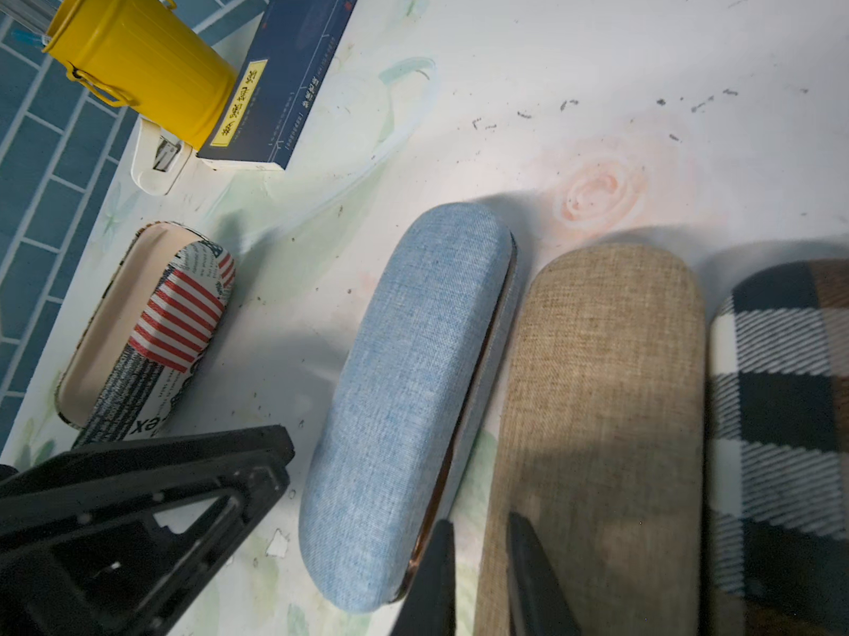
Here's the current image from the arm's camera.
- Along the approach axis only, how far from the fingertips to the tan case at (600,385)? Report lengths in metres. Return JSON.
- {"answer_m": 0.03}
- How far does the newspaper-print case at (147,329) sit to either side of the jaws? Report lengths in metres. Return JSON. Positive means right.
- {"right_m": -0.20}
- Tell me the sideways offset of the tan case at (600,385) relative to the end effector. Report lengths in metres. Return JSON. Positive means right.
- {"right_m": 0.04}
- find the forward offset of the newspaper-print case at (147,329) from the fingertips along the gripper's pointing direction
Report lengths in metres. Return JSON.
- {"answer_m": 0.13}
